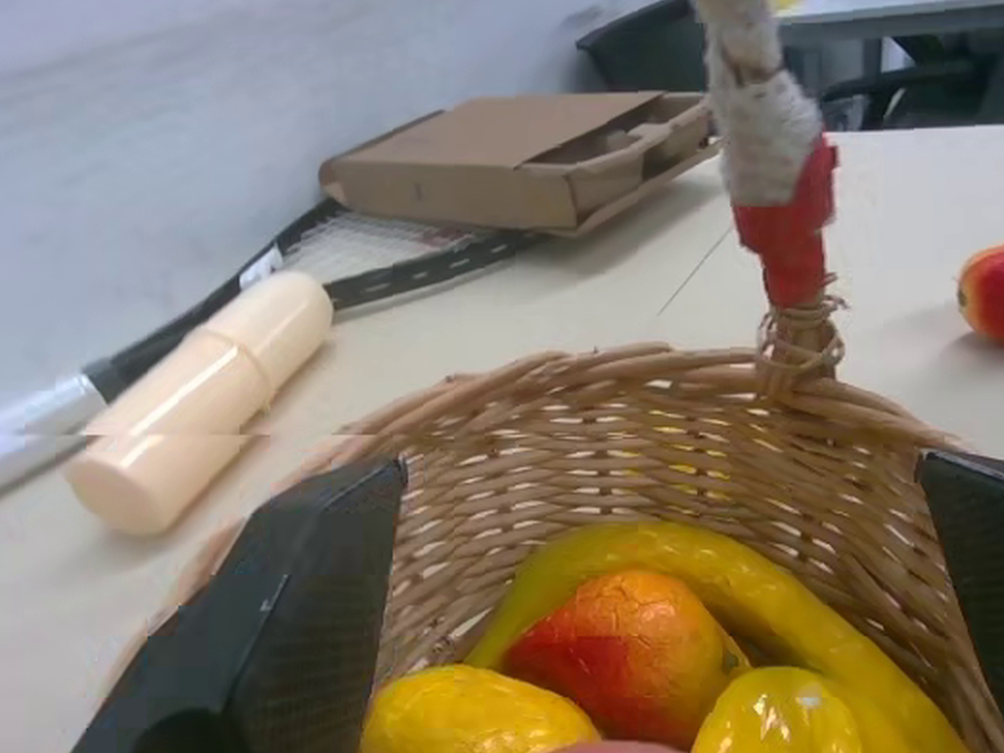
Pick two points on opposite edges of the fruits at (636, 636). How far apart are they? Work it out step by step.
True size: about 4.4 cm
Edges: (588, 713), (673, 579)
Size in the image = sqrt((673 - 588)^2 + (713 - 579)^2) = 159 px
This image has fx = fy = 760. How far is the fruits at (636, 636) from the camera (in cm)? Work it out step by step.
Distance from the camera = focal length * true size / size in the image = 760 * 4.4 / 159 = 21.0 cm
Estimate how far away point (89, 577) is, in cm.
37.3
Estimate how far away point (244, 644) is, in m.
0.06
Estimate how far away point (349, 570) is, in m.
0.08
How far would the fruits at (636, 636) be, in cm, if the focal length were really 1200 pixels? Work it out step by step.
Distance from the camera = focal length * true size / size in the image = 1200 * 4.4 / 159 = 33.2 cm
